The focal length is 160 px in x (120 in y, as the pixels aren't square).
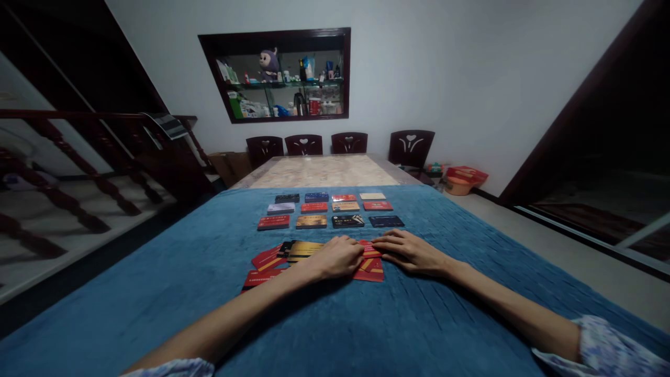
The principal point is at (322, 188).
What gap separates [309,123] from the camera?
6.165 feet

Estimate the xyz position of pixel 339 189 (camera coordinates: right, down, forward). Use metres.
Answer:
(0.073, 0.005, 0.707)

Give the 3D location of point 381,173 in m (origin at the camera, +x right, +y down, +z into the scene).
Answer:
(0.325, -0.110, 0.908)

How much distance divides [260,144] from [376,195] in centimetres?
179.2

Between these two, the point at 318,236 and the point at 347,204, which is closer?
the point at 318,236

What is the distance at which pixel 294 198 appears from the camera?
0.607m

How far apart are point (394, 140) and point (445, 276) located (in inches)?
74.74

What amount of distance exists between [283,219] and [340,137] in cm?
166.5

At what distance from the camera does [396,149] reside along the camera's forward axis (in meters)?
1.876

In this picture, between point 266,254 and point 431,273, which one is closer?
point 431,273

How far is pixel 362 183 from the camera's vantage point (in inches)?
30.39

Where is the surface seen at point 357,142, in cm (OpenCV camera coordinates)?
(39.5, -70.7, 189.2)

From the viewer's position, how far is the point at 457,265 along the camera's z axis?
0.945 ft

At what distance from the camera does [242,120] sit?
1899mm

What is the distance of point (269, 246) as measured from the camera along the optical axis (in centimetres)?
40.1

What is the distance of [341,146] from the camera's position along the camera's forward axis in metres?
1.896

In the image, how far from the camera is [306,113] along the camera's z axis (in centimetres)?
184.3

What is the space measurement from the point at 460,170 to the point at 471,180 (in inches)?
7.04

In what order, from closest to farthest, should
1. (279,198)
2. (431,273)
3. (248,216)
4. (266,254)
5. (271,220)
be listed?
(431,273), (266,254), (271,220), (248,216), (279,198)

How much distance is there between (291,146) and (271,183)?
1225mm

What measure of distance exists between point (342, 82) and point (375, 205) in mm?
1860

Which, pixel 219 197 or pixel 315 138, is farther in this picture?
pixel 315 138

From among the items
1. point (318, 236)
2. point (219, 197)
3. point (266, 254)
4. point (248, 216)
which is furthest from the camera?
point (219, 197)
